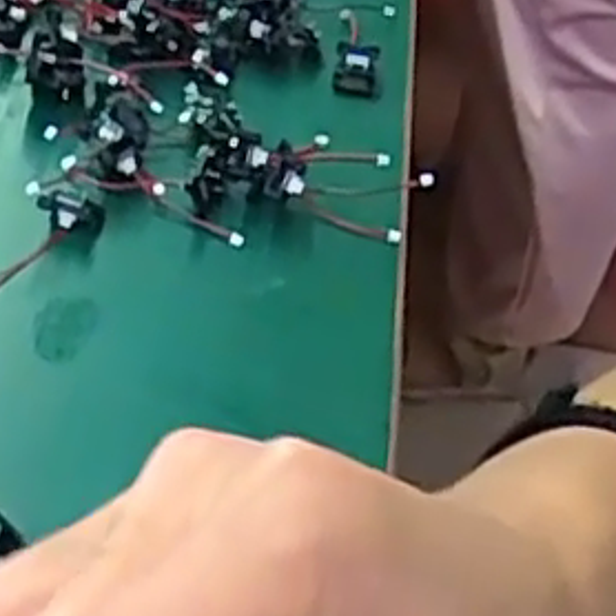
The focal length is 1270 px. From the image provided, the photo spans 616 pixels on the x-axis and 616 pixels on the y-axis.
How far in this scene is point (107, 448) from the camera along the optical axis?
1.386ft

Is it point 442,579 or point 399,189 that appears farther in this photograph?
point 399,189

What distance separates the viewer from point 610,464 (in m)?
0.325

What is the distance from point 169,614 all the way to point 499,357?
1.217 m

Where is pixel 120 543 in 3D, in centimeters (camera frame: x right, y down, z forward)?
(-2.9, 3.6, 19.9)

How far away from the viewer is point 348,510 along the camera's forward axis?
194mm

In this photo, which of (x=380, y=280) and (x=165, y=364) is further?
(x=380, y=280)

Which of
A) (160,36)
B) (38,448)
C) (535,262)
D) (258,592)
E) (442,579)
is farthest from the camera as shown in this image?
(535,262)

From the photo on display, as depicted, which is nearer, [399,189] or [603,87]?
[399,189]

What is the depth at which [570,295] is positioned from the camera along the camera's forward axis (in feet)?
4.365

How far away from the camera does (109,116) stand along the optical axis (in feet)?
1.685

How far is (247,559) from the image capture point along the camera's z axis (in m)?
0.182

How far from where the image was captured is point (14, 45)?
55.7 cm

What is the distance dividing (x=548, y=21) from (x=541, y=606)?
3.105 feet

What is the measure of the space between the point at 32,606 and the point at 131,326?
0.875 feet

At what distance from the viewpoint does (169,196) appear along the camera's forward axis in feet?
1.676

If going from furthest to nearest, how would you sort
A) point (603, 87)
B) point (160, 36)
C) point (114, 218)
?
point (603, 87), point (160, 36), point (114, 218)

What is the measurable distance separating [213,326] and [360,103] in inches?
6.32

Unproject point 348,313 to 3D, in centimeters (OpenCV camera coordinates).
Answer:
(1.5, 0.2, 49.3)

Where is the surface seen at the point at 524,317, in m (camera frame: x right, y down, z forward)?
(0.220, 0.009, 1.333)

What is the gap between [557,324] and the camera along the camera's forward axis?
1369 millimetres

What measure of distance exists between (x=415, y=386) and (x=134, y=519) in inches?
47.70

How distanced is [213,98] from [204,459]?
0.361 metres
